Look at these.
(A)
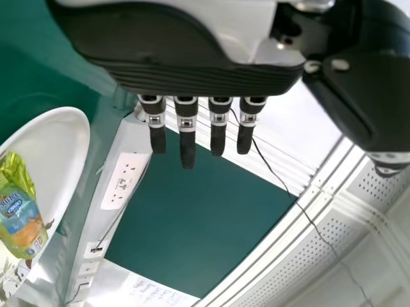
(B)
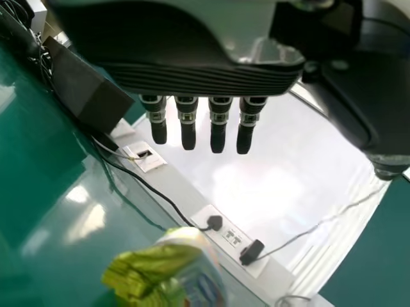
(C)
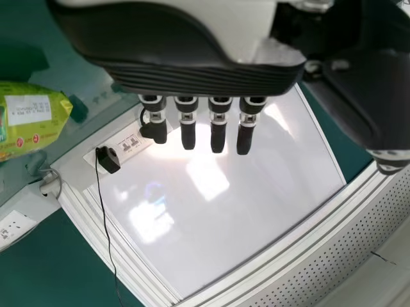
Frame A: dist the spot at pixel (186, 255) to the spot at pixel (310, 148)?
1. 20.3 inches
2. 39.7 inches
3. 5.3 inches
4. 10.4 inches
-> 1
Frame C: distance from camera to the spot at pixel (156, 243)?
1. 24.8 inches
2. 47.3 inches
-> 1
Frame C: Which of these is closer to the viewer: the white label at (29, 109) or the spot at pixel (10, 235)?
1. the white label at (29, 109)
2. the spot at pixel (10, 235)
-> 1
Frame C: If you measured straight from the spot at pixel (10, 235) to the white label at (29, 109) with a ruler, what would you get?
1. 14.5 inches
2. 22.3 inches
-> 2
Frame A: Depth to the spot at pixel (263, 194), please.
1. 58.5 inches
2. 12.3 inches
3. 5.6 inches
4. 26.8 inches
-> 4
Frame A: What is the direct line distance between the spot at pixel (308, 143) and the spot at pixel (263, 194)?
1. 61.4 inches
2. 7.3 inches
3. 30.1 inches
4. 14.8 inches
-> 2
